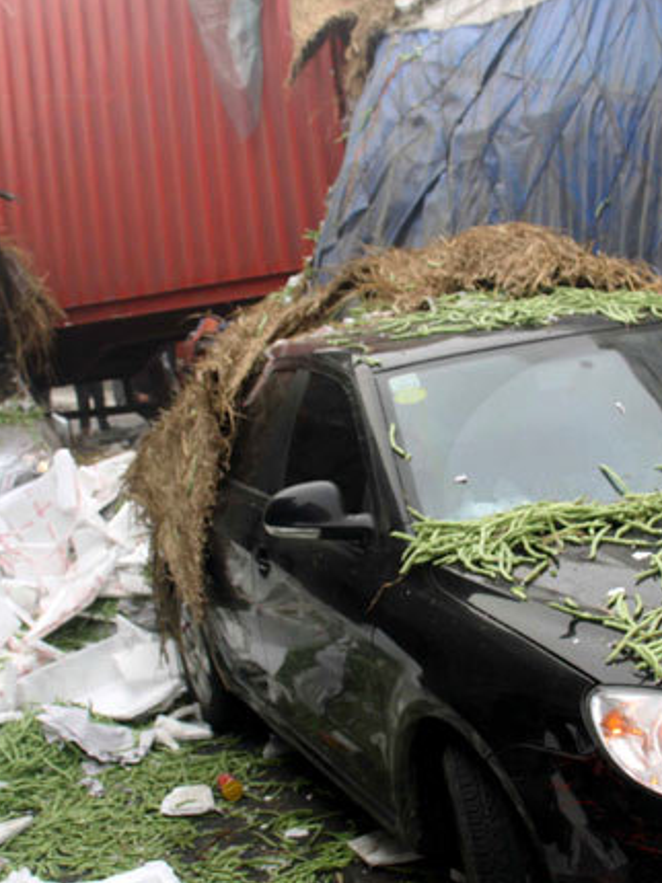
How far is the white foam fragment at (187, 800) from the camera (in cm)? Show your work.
Edges: (158, 806), (215, 800)
Actual size ~ 21.3 cm
Size in the image = sqrt((215 - 158)**2 + (806 - 800)**2) = 57 px
Focal length ~ 1200 px
Distance = focal length * actual size / size in the image = 1200 * 21.3 / 57 = 448.4 cm
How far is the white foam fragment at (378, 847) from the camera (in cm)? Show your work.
Edges: (347, 841), (418, 858)
Actual size ~ 23.1 cm
Size in the image = sqrt((418 - 347)**2 + (858 - 841)**2) = 73 px
Distance = focal length * actual size / size in the image = 1200 * 23.1 / 73 = 379.7 cm
